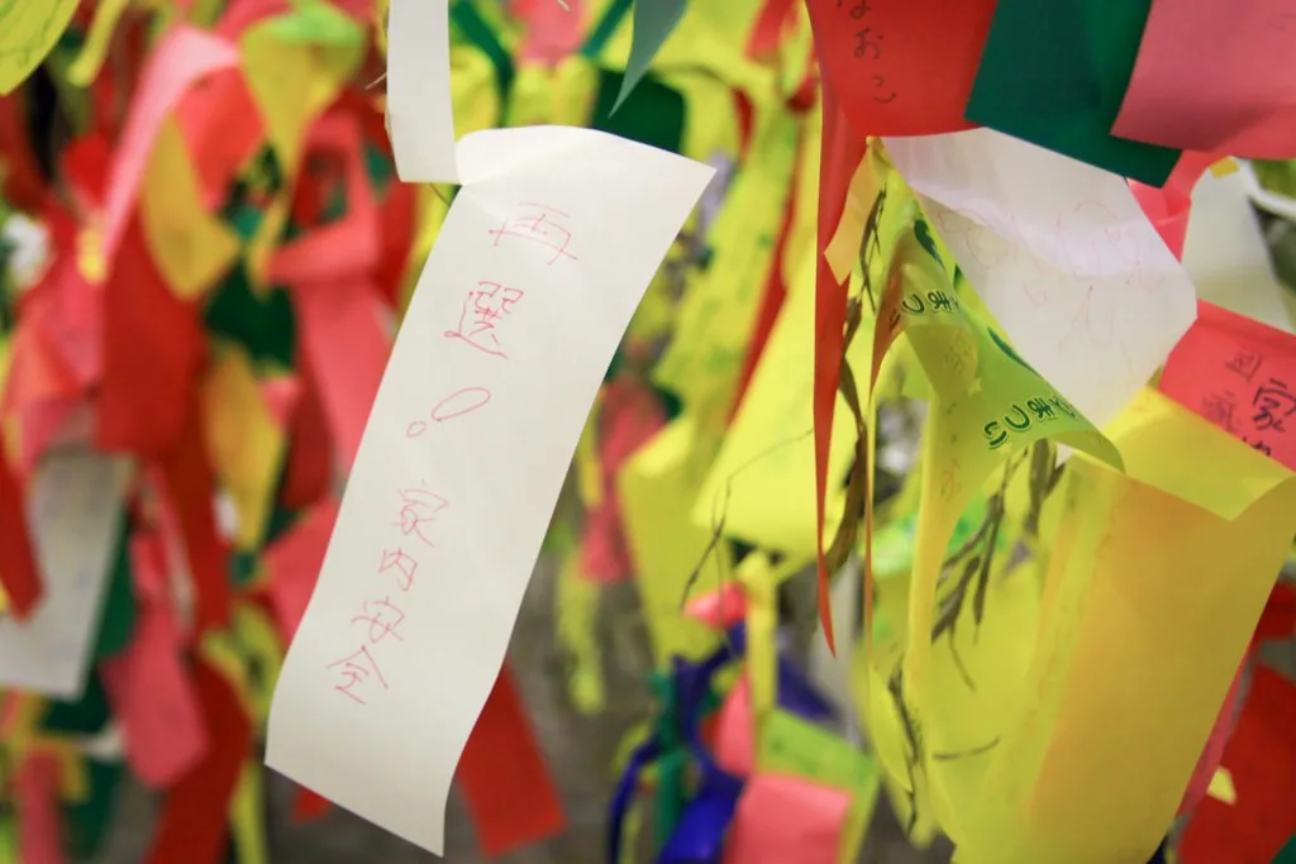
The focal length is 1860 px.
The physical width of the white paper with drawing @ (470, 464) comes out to 6 cm.
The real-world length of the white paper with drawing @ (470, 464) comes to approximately 22 cm.
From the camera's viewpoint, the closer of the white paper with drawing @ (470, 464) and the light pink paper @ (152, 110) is the white paper with drawing.
